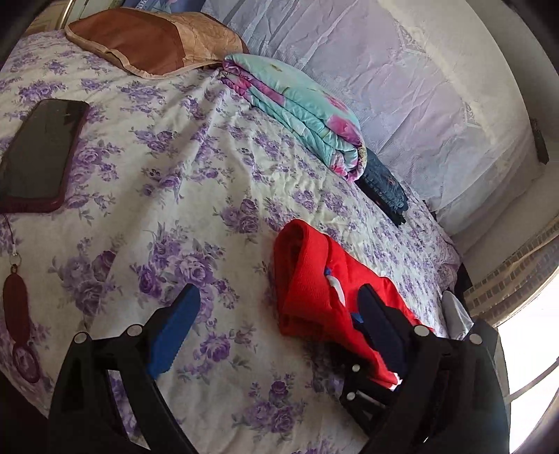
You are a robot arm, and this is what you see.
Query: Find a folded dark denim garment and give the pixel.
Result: (384, 188)
